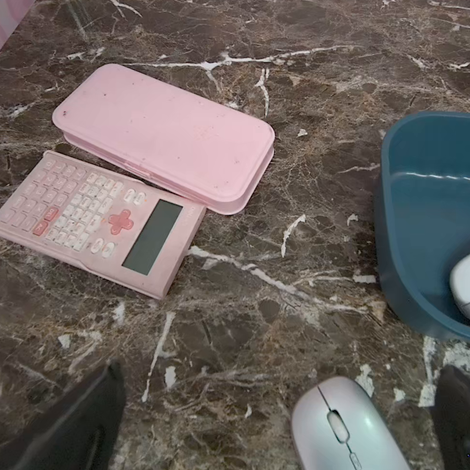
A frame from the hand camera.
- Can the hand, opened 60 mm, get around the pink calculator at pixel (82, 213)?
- no
